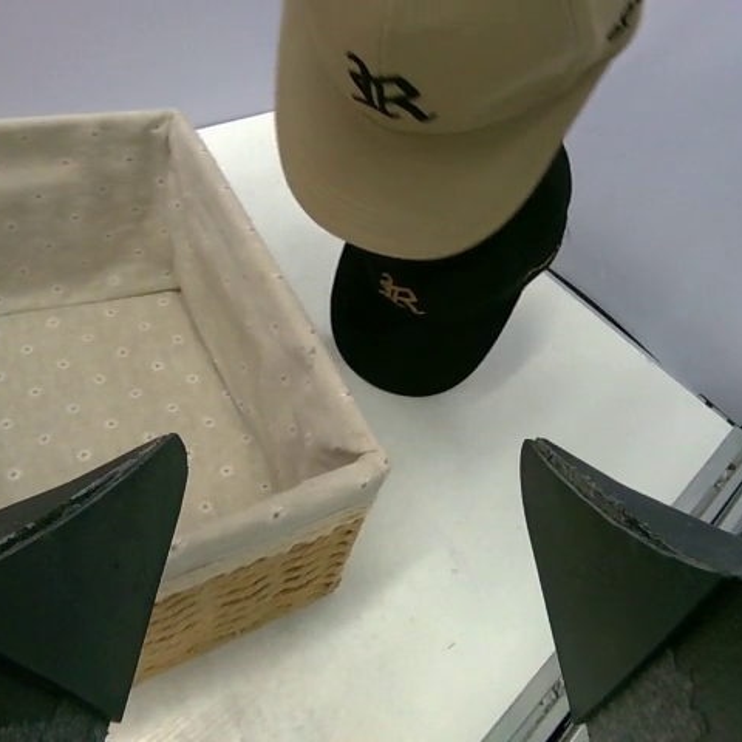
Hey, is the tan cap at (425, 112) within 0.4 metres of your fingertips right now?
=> yes
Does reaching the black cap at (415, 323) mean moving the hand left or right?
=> right
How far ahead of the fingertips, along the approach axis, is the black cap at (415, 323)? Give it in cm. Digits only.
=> 28.7
